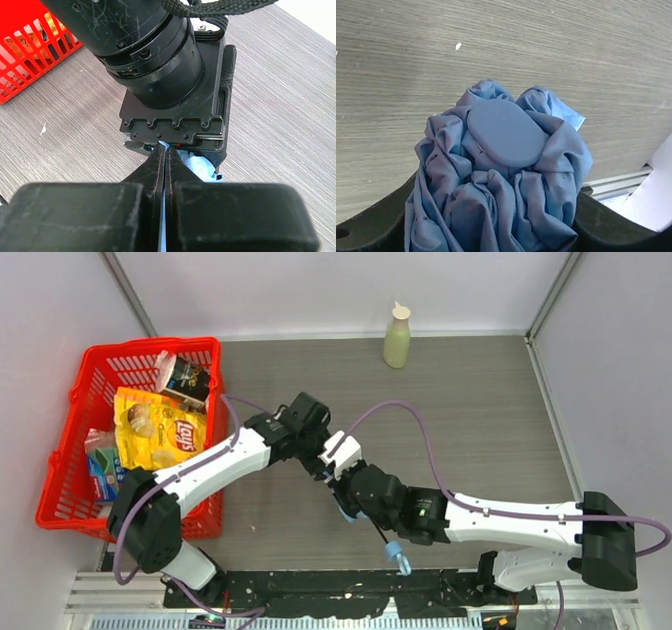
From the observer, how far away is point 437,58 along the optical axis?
244 millimetres

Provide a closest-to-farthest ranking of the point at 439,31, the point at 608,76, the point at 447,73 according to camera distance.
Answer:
the point at 439,31, the point at 447,73, the point at 608,76

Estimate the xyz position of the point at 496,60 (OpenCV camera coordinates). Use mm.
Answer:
(-6, -51, 276)

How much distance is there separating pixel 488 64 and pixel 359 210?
0.170 meters

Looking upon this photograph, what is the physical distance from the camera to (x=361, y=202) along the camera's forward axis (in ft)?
0.988

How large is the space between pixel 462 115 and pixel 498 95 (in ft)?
0.045

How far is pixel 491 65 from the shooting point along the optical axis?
27.8 cm

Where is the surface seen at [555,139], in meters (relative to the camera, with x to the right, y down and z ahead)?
(0.013, 0.004, 0.094)

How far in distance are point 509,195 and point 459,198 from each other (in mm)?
12

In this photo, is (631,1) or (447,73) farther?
(631,1)

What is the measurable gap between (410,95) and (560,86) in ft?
0.513

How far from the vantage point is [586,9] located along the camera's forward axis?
0.295m

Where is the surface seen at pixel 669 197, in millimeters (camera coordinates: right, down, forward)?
(324, 139, 696)

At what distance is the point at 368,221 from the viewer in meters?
0.082

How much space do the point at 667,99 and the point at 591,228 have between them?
0.499 metres

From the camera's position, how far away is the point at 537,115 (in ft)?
0.334

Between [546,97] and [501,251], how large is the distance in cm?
4.6

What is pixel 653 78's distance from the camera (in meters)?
0.448

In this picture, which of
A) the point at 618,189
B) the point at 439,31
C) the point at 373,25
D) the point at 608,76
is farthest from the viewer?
the point at 618,189

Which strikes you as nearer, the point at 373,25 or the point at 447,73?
the point at 373,25

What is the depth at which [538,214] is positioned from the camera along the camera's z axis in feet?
0.274

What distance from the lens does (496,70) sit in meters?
0.284

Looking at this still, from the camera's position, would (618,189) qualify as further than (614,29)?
Yes
